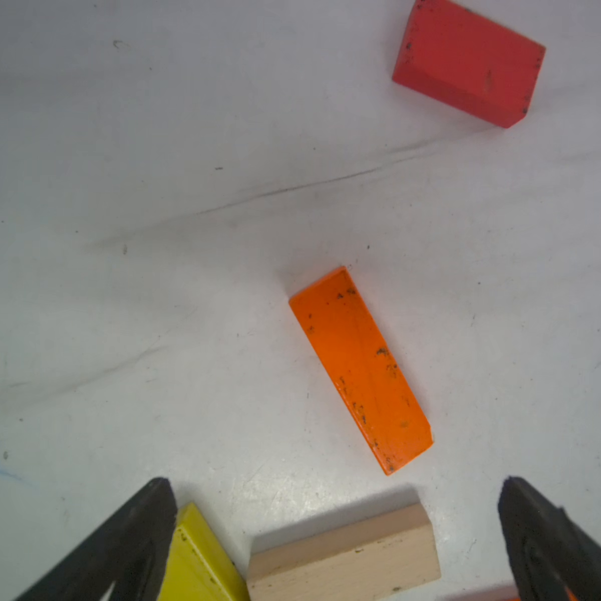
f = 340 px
Moving straight along its axis, the tool tip reaches the level of the yellow block at (x=204, y=577) after 2 cm.
The axial distance from the jaws to the orange block at (x=330, y=309) is 6 cm.
To be in line with the pale wood block at (x=374, y=558), the fingertips should slide 2 cm right.
